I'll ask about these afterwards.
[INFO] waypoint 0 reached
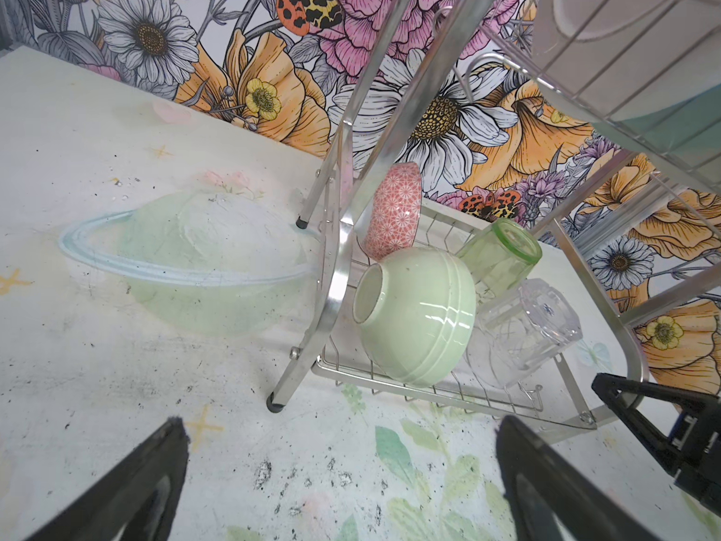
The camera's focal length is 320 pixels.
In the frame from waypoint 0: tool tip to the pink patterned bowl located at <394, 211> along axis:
0.20 m.
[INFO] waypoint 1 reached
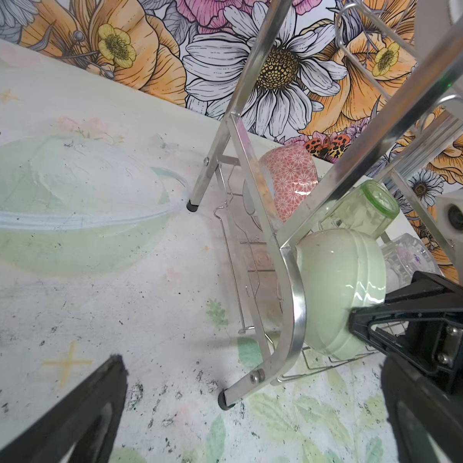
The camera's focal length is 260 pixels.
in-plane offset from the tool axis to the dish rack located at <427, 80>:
Right by 0.07 m, up by 0.09 m.
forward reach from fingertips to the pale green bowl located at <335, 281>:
0.10 m.
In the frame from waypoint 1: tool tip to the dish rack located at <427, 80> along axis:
0.06 m.
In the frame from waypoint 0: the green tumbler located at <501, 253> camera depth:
0.32 m.
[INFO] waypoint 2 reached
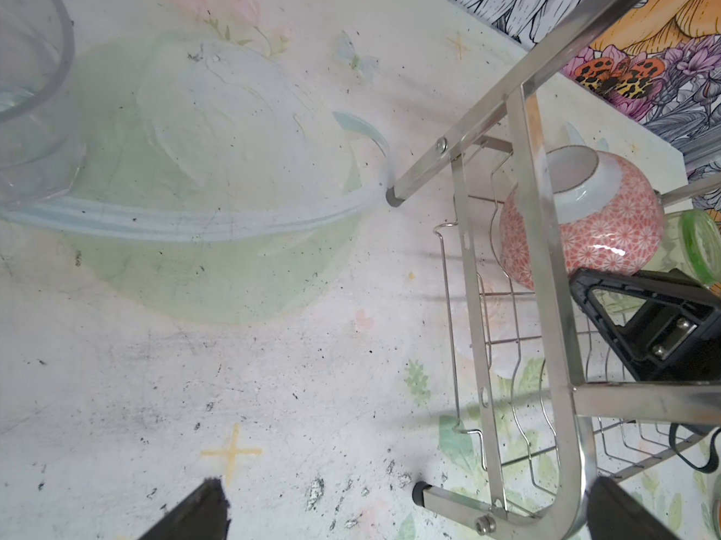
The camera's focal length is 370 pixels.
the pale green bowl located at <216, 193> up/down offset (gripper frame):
Up by 0.03 m.
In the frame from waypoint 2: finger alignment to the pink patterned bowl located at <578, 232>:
Right by 0.11 m, up by 0.01 m.
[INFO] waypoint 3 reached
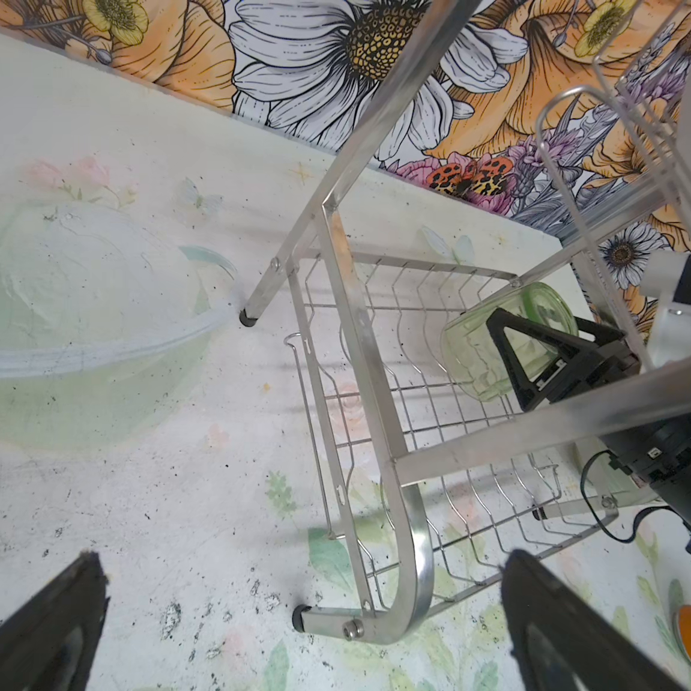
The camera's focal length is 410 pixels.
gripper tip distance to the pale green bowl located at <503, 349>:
0.30 m.
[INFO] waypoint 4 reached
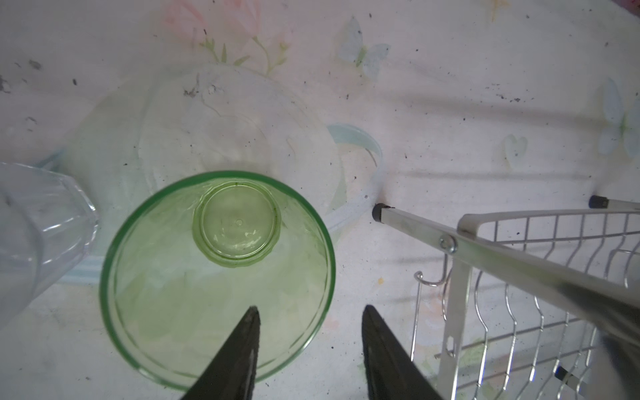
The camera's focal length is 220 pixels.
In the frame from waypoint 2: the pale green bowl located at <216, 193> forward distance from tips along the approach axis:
0.19 m.
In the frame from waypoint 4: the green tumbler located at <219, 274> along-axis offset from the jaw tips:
0.07 m.
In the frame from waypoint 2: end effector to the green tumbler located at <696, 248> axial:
0.22 m.
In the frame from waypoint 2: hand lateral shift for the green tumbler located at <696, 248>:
Right by 0.24 m.
